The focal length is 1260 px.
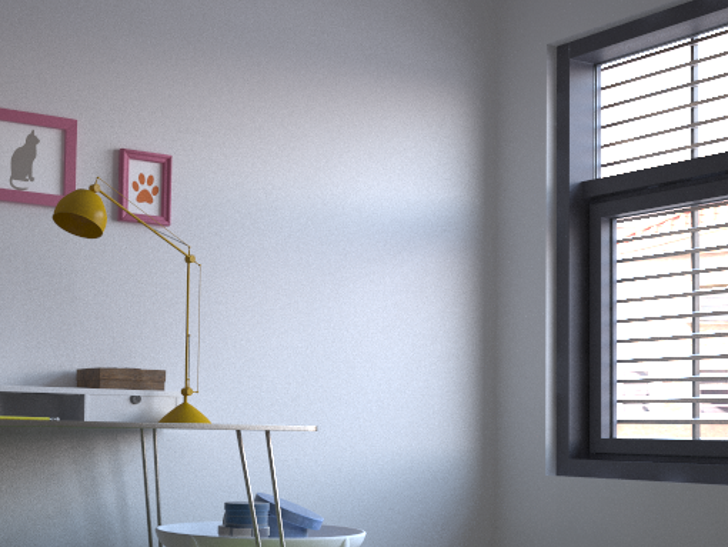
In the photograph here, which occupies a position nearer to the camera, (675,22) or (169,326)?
(169,326)

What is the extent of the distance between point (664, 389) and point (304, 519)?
1.44 m

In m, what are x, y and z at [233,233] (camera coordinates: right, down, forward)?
(-0.42, -0.13, 4.08)

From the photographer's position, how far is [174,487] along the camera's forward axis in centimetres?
386

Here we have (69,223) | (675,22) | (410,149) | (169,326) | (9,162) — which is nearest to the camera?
(69,223)

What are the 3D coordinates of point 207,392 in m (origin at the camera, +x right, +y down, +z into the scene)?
(-0.49, 0.37, 3.96)

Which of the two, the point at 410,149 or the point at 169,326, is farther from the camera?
the point at 410,149

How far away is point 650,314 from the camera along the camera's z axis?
4390 mm

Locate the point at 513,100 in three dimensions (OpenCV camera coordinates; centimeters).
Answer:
(54, -63, 476)

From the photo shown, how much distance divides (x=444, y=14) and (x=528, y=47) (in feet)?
1.07

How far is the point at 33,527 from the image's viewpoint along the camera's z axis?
3567 mm

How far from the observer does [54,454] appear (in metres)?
3.63

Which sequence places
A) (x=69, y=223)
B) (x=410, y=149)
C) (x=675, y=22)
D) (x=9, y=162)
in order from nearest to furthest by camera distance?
1. (x=69, y=223)
2. (x=9, y=162)
3. (x=675, y=22)
4. (x=410, y=149)

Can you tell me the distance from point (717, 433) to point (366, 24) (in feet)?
5.92

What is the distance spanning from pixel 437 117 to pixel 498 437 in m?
1.18

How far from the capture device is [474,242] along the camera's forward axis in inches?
185

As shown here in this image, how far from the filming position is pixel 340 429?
14.0ft

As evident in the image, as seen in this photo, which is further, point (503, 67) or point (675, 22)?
point (503, 67)

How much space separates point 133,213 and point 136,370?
1.70ft

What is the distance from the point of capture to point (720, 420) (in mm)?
4125

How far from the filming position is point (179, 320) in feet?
12.9

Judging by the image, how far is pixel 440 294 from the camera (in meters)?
4.58

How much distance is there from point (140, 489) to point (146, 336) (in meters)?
0.47
